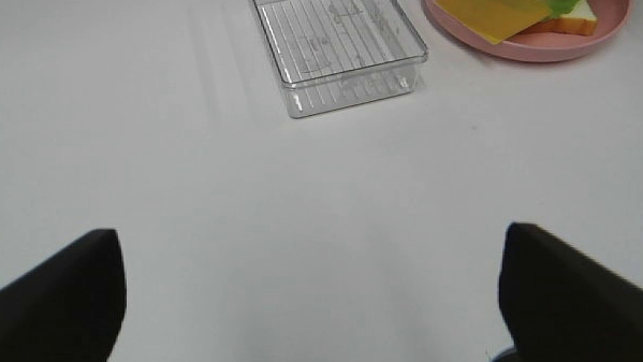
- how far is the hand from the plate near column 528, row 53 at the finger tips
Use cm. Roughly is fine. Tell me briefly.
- I estimate 44 cm.
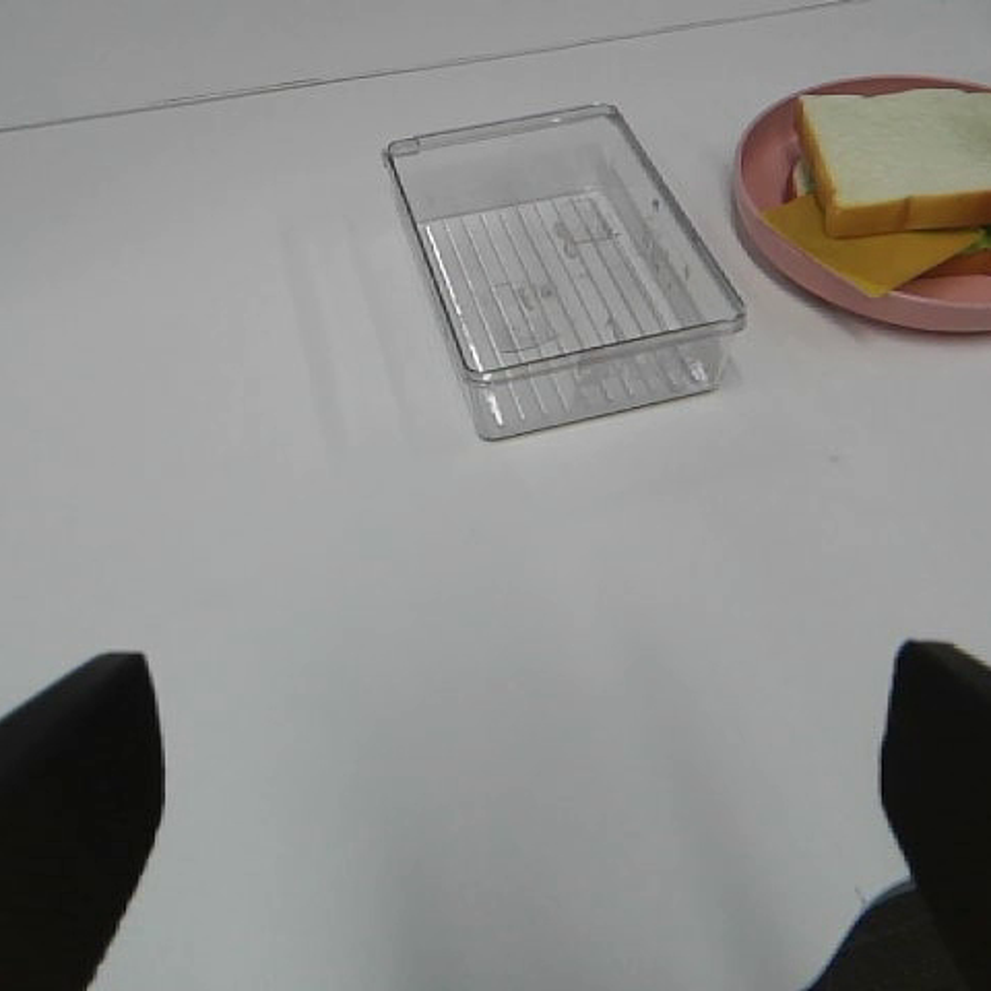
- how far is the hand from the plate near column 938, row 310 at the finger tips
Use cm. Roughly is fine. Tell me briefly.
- I estimate 44 cm.
